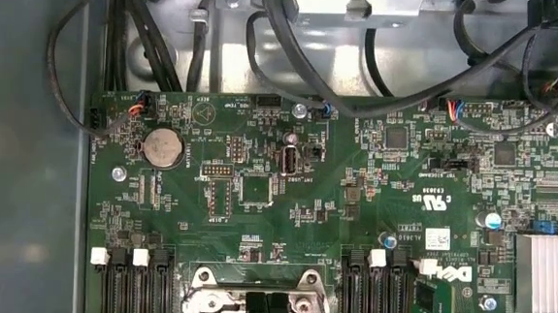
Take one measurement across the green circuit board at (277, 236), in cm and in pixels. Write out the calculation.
Physical size ≈ 22.6 cm
Opposite edges: (87, 231), (516, 243)
Size in pixels = √((516 − 87)² + (243 − 231)²) = 429 px
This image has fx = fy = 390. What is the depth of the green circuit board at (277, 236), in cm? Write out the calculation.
Distance = focal length × physical size / size in pixels = 390 × 22.6 / 429 = 20.5 cm
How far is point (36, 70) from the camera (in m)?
0.16
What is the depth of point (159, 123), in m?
0.20
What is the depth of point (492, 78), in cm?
21.5
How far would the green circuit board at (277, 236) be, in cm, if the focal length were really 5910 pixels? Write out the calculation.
Distance = focal length × physical size / size in pixels = 5910 × 22.6 / 429 = 311.3 cm
